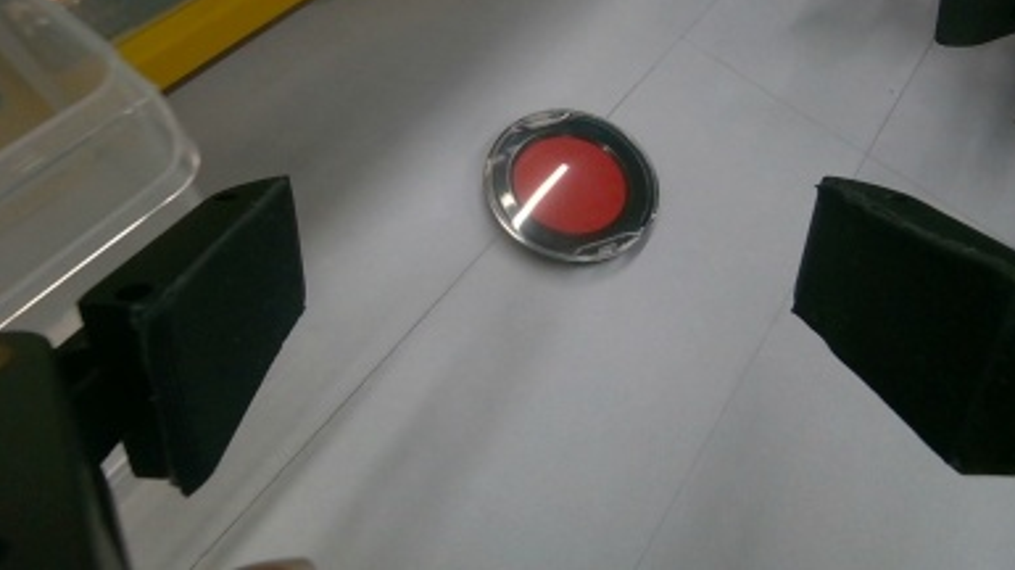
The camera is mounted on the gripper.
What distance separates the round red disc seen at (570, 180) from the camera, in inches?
8.0
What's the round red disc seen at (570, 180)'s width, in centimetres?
4.1
